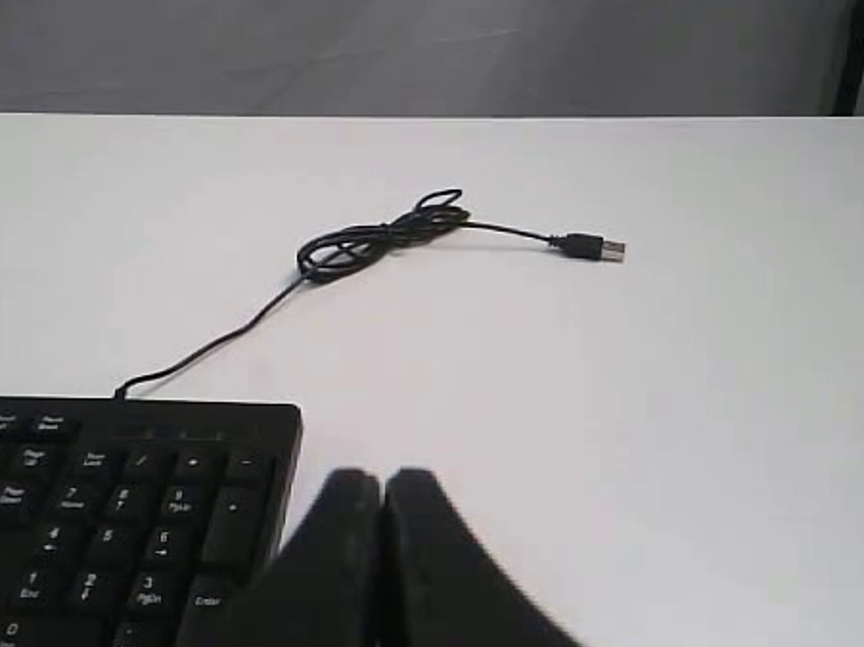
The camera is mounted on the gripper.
(1) Should the hand be moved left or right to match up with the keyboard at (25, 542)?
1) right
2) left
Solution: 2)
(2) With 30 centimeters more along my pointing direction, would I still be short of the keyboard at (25, 542)?
1) No
2) Yes
Solution: 1)
